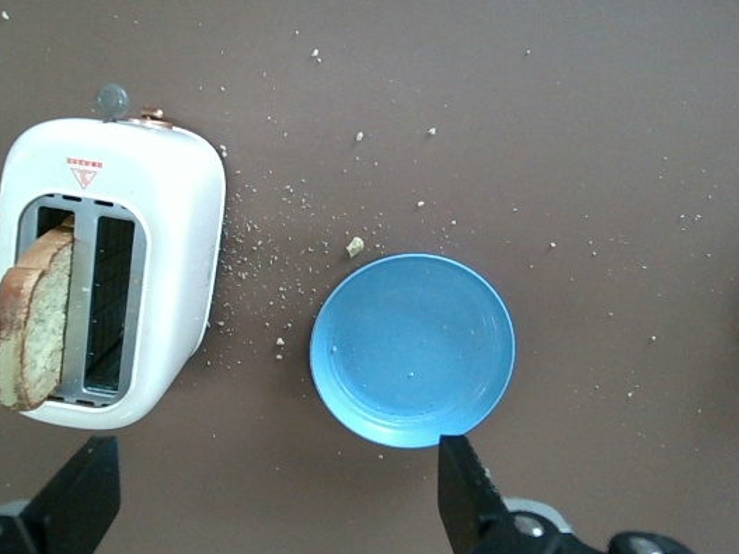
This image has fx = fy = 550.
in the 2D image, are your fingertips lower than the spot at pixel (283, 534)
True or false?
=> False
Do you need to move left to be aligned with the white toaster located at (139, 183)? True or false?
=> True
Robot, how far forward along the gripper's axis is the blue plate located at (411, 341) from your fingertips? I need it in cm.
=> Approx. 37.1 cm
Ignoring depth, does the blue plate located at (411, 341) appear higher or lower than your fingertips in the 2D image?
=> Higher
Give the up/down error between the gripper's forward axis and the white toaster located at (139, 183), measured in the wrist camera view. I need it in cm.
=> 8.4 cm up
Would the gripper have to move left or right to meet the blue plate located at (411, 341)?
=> Right
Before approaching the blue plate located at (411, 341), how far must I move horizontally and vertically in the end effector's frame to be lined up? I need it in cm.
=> 10.6 cm right; 7.0 cm down
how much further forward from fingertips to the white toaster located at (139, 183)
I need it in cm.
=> Approx. 20.1 cm
